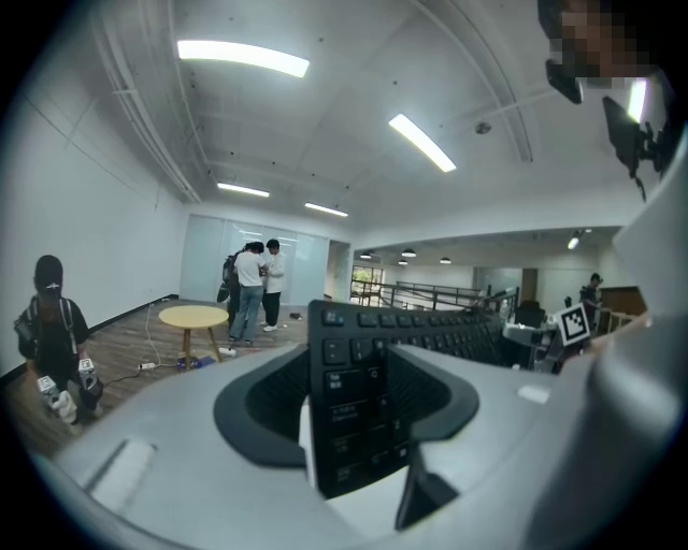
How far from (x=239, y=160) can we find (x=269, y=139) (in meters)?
1.045

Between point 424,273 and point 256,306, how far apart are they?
6278 millimetres

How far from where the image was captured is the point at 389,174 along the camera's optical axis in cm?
336.9

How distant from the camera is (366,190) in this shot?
4.220 meters

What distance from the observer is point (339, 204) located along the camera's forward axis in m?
4.991

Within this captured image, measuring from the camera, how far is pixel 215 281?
11.542 ft

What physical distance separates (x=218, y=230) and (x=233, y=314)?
2567 millimetres

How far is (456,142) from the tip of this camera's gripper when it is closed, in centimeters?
338.5

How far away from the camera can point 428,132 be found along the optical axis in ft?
6.288

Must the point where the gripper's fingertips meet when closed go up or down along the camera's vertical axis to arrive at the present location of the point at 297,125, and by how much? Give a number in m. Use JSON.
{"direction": "up", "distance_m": 2.530}

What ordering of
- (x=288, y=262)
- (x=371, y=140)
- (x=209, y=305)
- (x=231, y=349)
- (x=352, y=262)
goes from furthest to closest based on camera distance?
1. (x=352, y=262)
2. (x=288, y=262)
3. (x=209, y=305)
4. (x=371, y=140)
5. (x=231, y=349)

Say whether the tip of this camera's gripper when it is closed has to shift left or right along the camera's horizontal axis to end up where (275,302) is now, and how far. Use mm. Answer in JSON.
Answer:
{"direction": "left", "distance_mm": 1172}

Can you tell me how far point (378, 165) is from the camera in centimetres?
313.9

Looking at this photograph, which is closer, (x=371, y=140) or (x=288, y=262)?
(x=371, y=140)

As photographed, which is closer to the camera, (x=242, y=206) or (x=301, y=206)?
(x=242, y=206)

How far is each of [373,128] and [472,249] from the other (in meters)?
6.471

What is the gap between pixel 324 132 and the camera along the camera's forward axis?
2.334 m

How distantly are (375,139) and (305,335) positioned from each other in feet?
11.952

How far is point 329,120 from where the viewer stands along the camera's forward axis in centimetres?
206.7

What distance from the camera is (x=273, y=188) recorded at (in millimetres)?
4117

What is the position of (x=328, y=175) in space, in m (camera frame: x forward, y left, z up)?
(3.704, 0.397, 2.387)

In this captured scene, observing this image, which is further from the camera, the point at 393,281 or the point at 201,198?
the point at 393,281

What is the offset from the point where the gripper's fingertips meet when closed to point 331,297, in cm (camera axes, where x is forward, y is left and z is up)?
(603.1, 49.5, -92.6)

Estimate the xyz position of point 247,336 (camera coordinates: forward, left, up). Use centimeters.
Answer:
(203.9, 137.8, -93.7)

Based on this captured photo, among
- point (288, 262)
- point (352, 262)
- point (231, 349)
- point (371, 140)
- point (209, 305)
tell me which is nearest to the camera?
point (231, 349)

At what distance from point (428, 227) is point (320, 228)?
3.100m

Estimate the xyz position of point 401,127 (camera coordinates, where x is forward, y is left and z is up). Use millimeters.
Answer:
(1291, -583, 1476)
